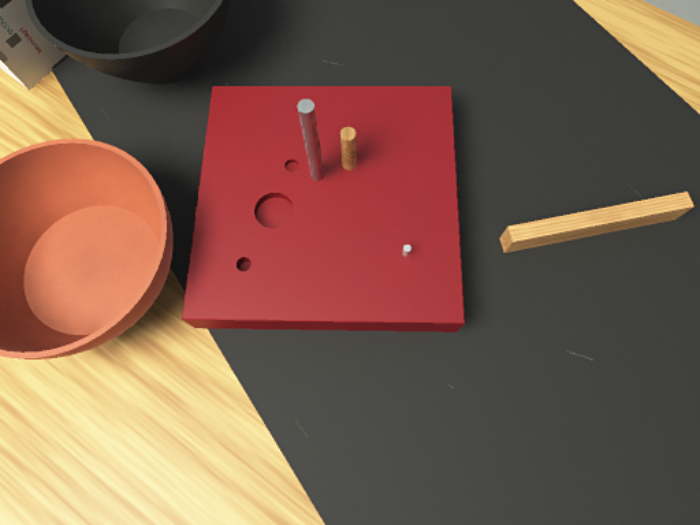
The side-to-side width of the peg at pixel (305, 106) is 0.3 inches.
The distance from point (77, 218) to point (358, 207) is 6.8 inches.
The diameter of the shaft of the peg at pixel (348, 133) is 0.3 inches.
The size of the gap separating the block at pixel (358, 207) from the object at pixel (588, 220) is 1.1 inches.
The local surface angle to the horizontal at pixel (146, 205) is 62°.
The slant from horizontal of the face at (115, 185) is 62°.
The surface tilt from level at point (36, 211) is 60°.
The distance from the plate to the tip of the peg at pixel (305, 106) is 2.5 inches.
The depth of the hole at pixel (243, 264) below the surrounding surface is 0.3 inches.
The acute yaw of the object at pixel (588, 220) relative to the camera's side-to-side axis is 11°.
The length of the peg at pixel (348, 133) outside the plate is 1.2 inches.
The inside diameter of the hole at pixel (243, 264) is 0.3 inches.
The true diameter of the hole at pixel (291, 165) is 0.3 inches.
